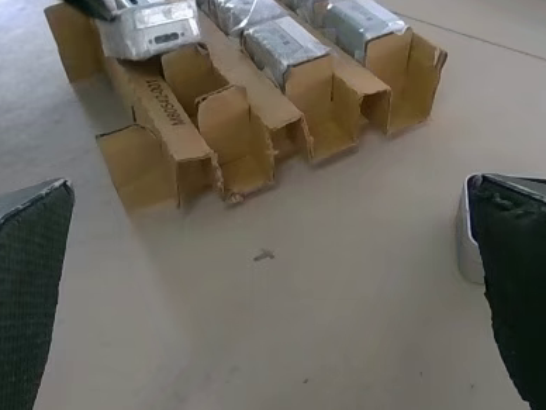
**Question:** I'm trying to figure out if the point at 9,6 or the point at 472,161 is closer to the camera. Which?
A. the point at 472,161
B. the point at 9,6
**Answer:** A

**Question:** Work out how much farther the point at 140,381 lies from the camera than the point at 542,217 does.
A. 7.8 centimeters
B. 26.6 centimeters
C. 17.6 centimeters
D. 11.7 centimeters
**Answer:** D

**Question:** Estimate the camera's range to the point at 367,228.
A. 24.1 centimeters
B. 48.7 centimeters
C. 12.0 centimeters
**Answer:** A

**Question:** Estimate depth: the point at 359,24.
A. 27.4 centimeters
B. 44.1 centimeters
**Answer:** A

